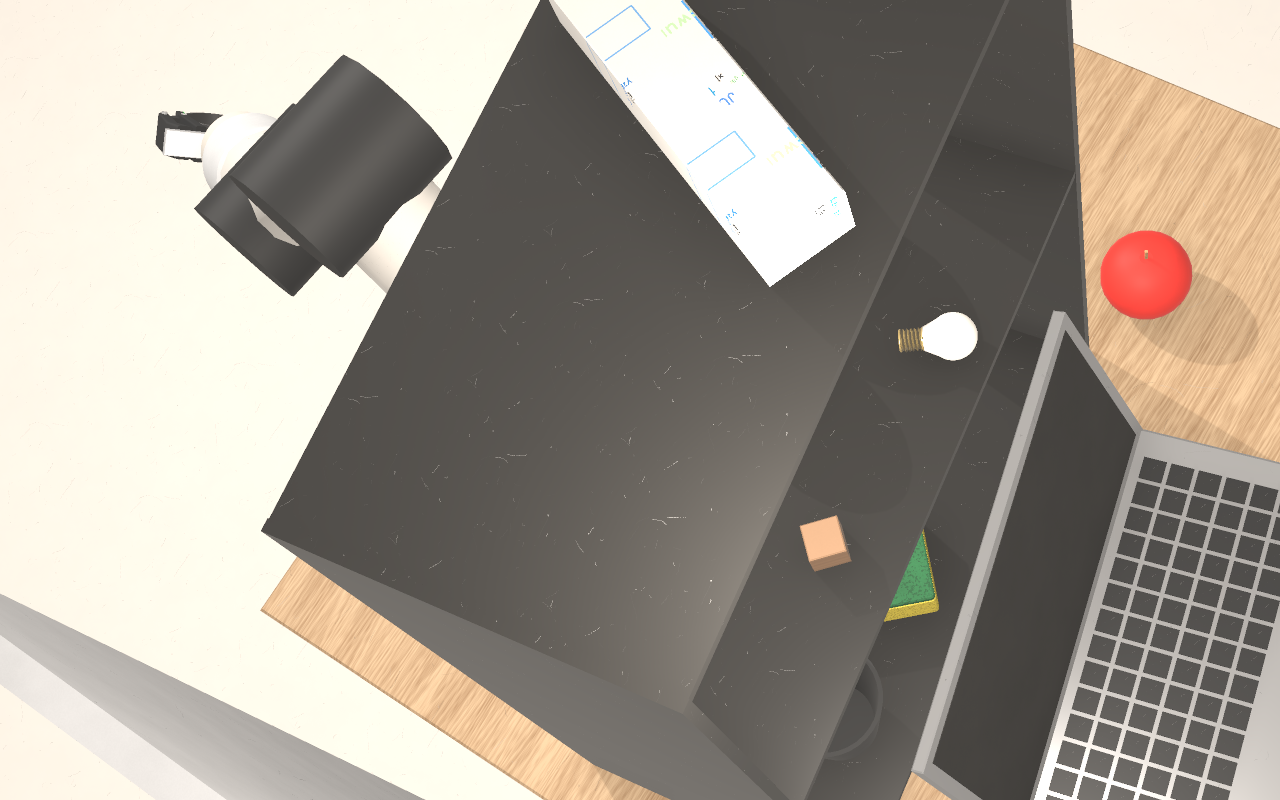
Quick sanity check: pixel x=106, y=498 more than 1 m out from the camera? Yes or no? Answer: Yes
what's the gap in depth from pixel x=422, y=268 to the bulb at x=942, y=337
In m, please. Just the number. Answer: 0.20
In the actual world, the block at x=825, y=543 is how far from pixel x=928, y=633? In m, please. Just the number. Answer: 0.31
Which is further into the scene, the laptop at x=1113, y=612 or the block at x=825, y=543? Answer: laptop
